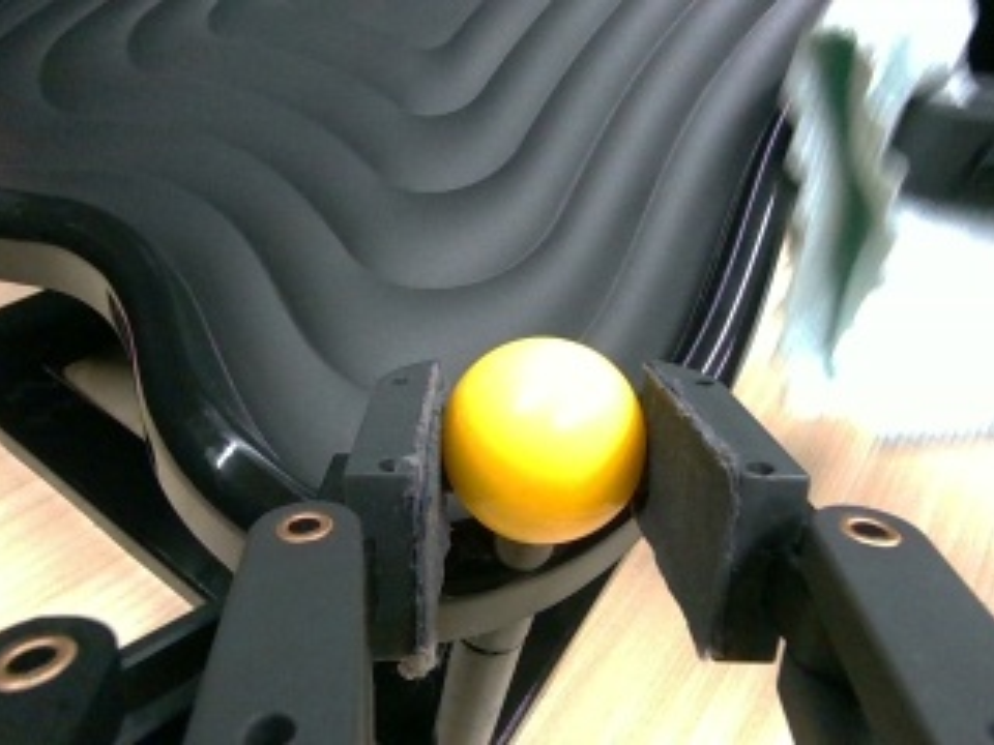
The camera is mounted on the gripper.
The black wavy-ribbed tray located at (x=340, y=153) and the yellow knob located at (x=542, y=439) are 0.12 m apart.
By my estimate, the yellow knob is 0.09 m from the camera.
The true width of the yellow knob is 0.03 m.
